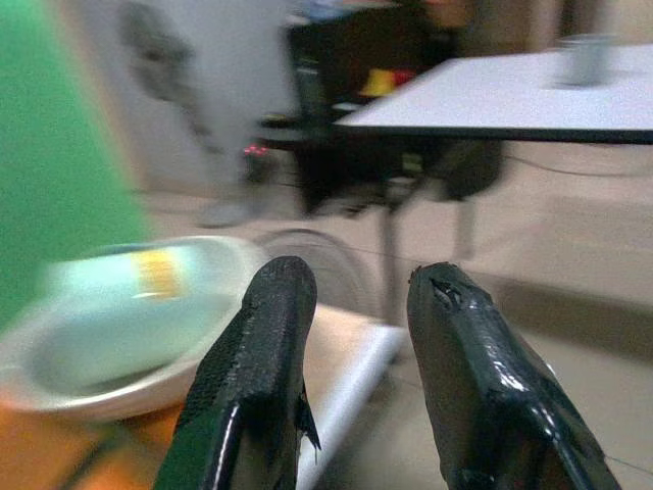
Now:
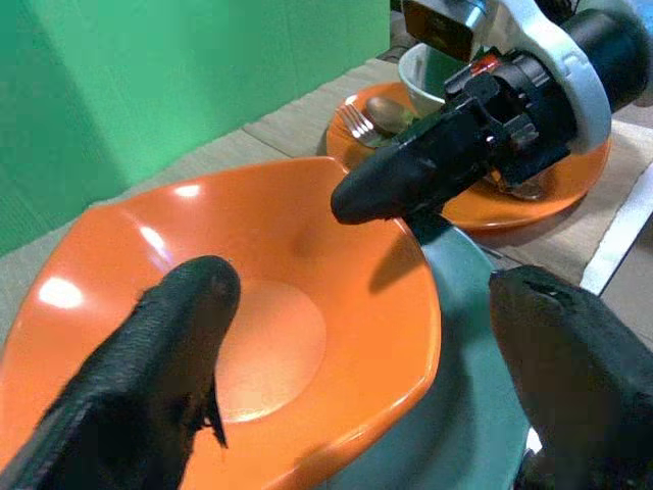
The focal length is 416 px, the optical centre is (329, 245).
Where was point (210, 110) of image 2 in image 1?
out of view
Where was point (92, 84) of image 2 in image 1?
out of view
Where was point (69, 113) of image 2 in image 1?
out of view
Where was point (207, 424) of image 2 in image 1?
on the gripper
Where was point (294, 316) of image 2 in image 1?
out of view
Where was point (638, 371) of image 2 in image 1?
on the gripper
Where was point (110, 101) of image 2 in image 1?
out of view
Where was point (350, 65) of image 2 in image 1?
hidden
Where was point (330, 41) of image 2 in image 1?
[40, 262]
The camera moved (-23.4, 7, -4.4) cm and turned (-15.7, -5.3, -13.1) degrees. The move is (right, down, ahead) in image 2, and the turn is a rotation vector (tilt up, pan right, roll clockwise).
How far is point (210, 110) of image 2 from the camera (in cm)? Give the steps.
Same point in image 1: out of view, so can't triangulate
Depth ≈ 39.8 cm
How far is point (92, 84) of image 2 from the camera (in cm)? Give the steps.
Same point in image 1: out of view, so can't triangulate
Depth ≈ 31.6 cm
